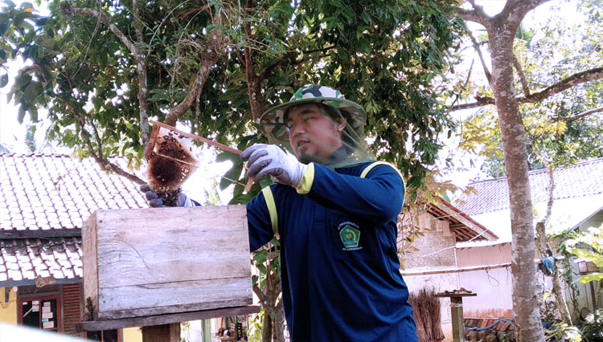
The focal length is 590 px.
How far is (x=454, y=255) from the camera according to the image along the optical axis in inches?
657

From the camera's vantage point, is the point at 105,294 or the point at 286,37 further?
the point at 286,37

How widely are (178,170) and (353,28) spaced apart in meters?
2.03

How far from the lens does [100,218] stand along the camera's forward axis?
203 centimetres

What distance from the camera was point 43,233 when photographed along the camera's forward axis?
30.1ft

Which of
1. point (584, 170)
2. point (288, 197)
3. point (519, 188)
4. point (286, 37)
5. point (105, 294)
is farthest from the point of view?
point (584, 170)

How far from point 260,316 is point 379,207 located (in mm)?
3917

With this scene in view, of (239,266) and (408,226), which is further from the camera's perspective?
(408,226)

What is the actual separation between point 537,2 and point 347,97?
408 cm

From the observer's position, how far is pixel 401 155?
498 cm

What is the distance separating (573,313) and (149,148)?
1458cm

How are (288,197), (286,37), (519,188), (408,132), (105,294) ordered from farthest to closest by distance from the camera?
1. (519,188)
2. (408,132)
3. (286,37)
4. (288,197)
5. (105,294)

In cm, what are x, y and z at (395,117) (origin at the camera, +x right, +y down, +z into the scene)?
(80, -45, 499)

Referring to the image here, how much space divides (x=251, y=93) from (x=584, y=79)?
5460 mm

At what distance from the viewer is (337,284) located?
7.23 feet

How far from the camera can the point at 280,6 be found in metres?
3.67

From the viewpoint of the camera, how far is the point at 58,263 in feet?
28.5

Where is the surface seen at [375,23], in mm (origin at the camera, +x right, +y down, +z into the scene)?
(538, -1068, 4242)

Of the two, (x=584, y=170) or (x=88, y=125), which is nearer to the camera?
(x=88, y=125)

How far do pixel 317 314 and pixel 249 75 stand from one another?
8.18 ft

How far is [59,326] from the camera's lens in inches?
397

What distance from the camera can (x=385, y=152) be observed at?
5.18 meters

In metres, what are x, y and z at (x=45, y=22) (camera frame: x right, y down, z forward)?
(-1.77, -1.02, 4.05)
